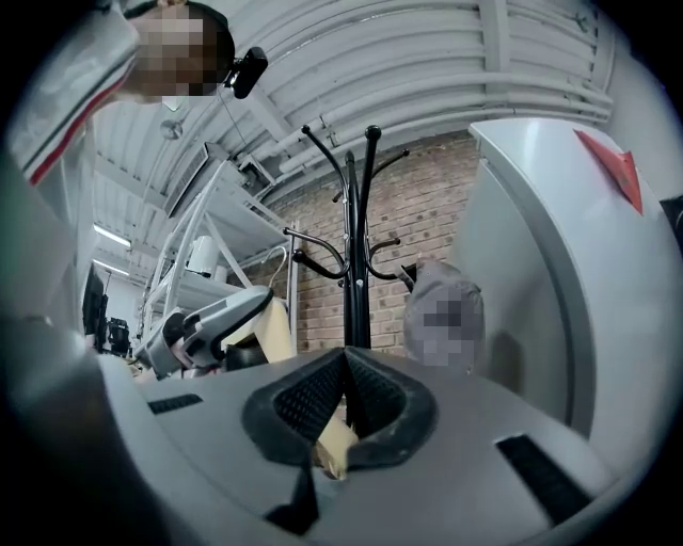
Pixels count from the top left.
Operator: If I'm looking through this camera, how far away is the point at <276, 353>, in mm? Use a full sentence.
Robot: The distance from the camera to the point at <276, 353> comes out to 139 mm.
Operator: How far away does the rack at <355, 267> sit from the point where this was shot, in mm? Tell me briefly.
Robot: The rack at <355, 267> is at a depth of 307 mm.
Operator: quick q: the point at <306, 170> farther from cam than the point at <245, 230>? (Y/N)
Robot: Y
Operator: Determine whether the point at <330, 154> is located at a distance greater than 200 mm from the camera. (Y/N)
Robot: Y
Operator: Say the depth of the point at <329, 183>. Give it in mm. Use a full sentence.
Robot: The estimated depth of the point at <329, 183> from the camera is 1285 mm.
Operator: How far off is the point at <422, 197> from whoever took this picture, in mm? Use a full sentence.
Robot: Measured from the camera, the point at <422, 197> is 867 mm away.
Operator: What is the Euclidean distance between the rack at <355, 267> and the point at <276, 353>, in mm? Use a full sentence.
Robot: From the rack at <355, 267> to the point at <276, 353> it is 209 mm.
